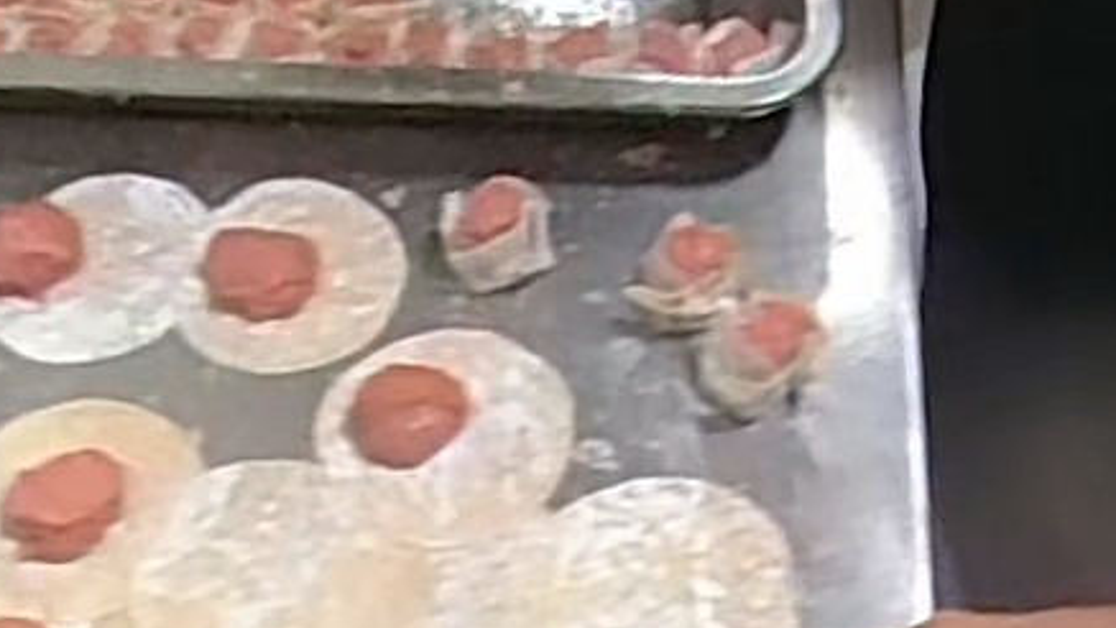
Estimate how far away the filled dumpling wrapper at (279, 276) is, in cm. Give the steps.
Opposite edges: (182, 282), (407, 282)
True span ≈ 8.2 cm
Apparent span = 407 - 182 = 225 px
Focal length ≈ 1800 px
Distance from the camera = focal length · true span / apparent span = 1800 · 8.2 / 225 = 65.6 cm
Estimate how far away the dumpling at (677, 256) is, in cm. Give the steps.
Opposite edges: (690, 212), (645, 304)
True span ≈ 3.5 cm
Apparent span = √((690 - 645)² + (304 - 212)²) = 102 px
Distance from the camera = focal length · true span / apparent span = 1800 · 3.5 / 102 = 61.8 cm
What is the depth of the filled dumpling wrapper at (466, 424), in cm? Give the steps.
Opposite edges: (314, 432), (576, 432)
True span ≈ 8.9 cm
Apparent span = 576 - 314 = 262 px
Distance from the camera = focal length · true span / apparent span = 1800 · 8.9 / 262 = 61.1 cm
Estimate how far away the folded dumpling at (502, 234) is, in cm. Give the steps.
Opposite edges: (495, 175), (495, 293)
True span ≈ 4.2 cm
Apparent span = 293 - 175 = 118 px
Distance from the camera = focal length · true span / apparent span = 1800 · 4.2 / 118 = 64.1 cm
